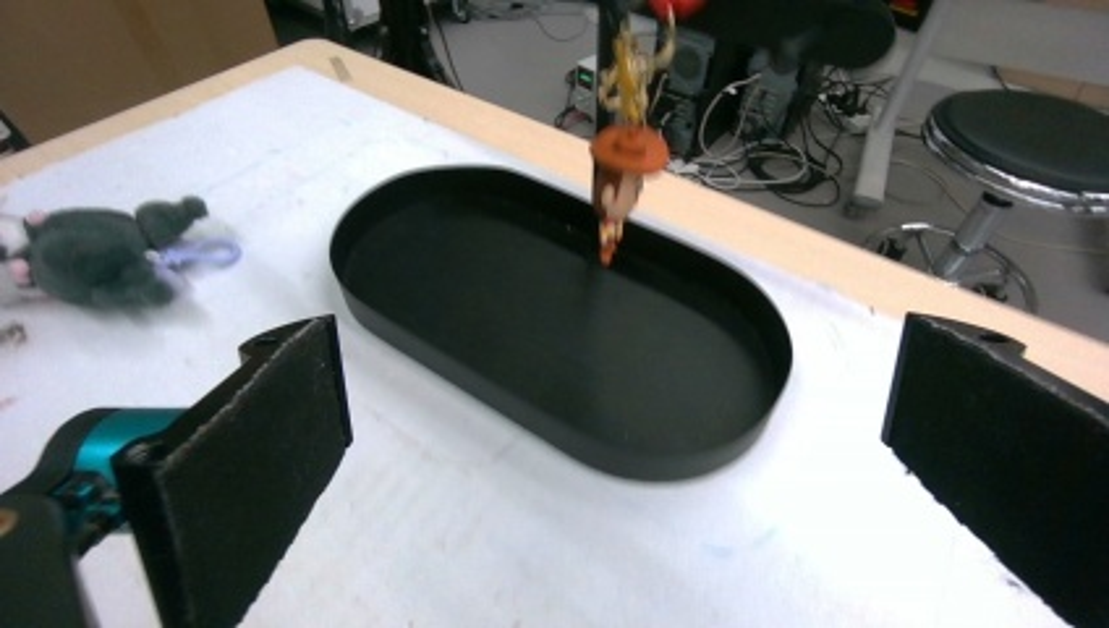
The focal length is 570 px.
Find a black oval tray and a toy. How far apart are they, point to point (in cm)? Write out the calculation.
Black oval tray: pixel (629, 357), depth ≈ 33.8 cm
Toy: pixel (95, 257), depth ≈ 33.1 cm
Difference across the image ≈ 31.9 cm
Depth difference = 33.8 - 33.1 = 0.7 cm
Straight-line distance = √(difference across the image² + depth difference²) = √(31.9² + 0.7²) = 31.9 cm
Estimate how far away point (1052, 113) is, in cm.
92.0
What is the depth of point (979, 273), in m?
1.129
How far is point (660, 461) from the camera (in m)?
0.266
